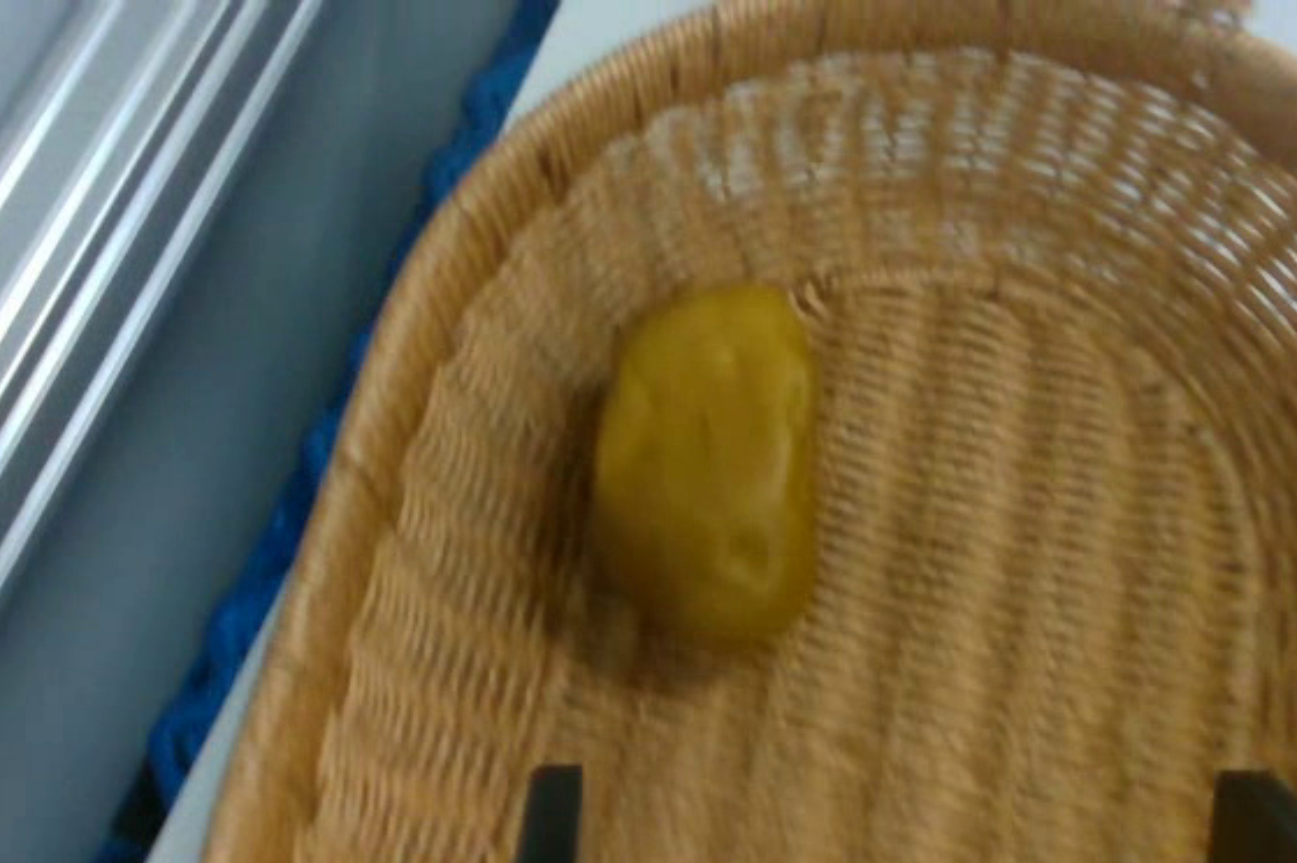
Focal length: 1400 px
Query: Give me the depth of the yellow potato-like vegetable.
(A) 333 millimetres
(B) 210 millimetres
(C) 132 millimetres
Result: A
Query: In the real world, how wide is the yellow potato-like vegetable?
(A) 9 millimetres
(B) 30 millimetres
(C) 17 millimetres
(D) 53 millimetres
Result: D
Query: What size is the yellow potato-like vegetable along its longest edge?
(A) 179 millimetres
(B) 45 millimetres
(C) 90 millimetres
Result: C
